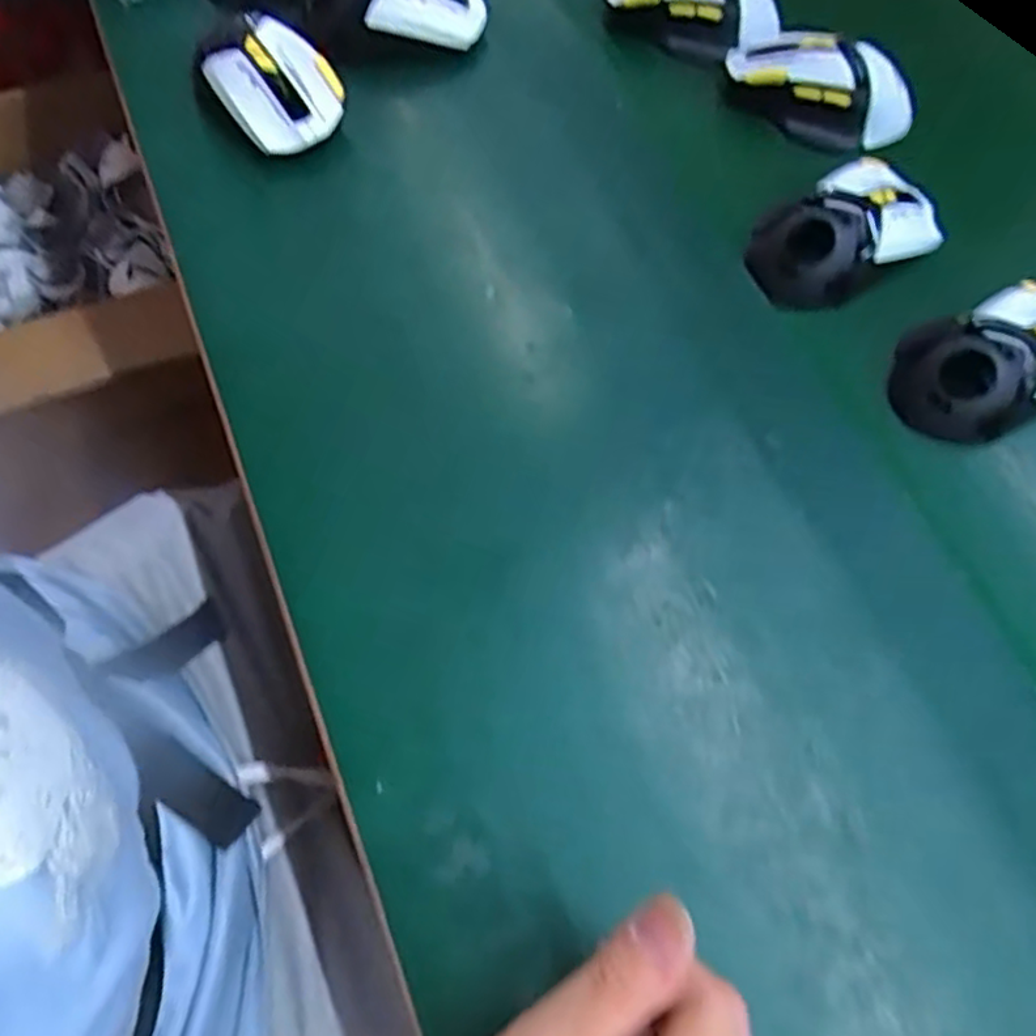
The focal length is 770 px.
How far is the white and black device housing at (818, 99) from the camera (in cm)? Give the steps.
Opposite edges: (722, 66), (914, 117)
Real size ≈ 13.0 cm
Size in the image = sqrt((914 - 722)^2 + (117 - 66)^2) = 199 px
Distance = focal length * real size / size in the image = 770 * 13.0 / 199 = 50.3 cm
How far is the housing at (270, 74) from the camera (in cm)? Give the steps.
Opposite edges: (220, 23), (325, 142)
Real size ≈ 9.7 cm
Size in the image = sqrt((325 - 220)^2 + (142 - 23)^2) = 159 px
Distance = focal length * real size / size in the image = 770 * 9.7 / 159 = 47.0 cm
